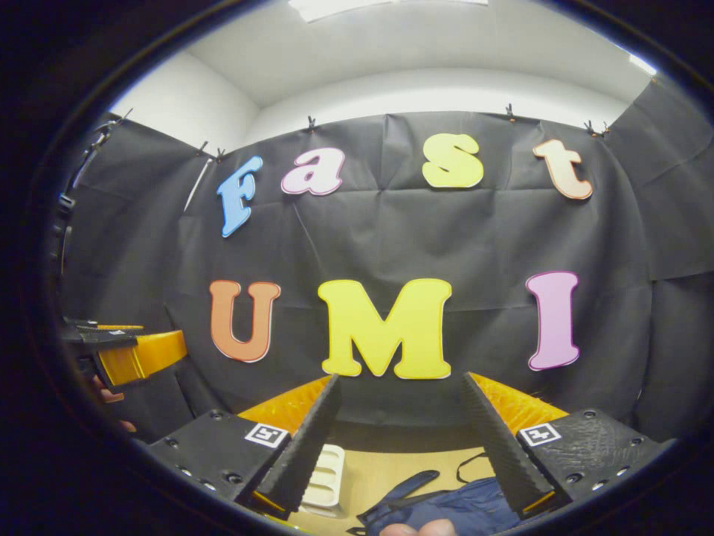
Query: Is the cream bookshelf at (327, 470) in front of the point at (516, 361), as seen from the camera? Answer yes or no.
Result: Yes
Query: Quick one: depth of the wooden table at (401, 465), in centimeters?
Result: 50.6 centimeters
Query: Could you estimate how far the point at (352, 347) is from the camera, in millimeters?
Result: 617 millimeters
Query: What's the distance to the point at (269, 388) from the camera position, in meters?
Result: 0.637 meters
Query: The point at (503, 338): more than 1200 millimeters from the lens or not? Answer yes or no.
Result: No
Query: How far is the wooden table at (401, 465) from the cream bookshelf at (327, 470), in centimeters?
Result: 32.9 centimeters
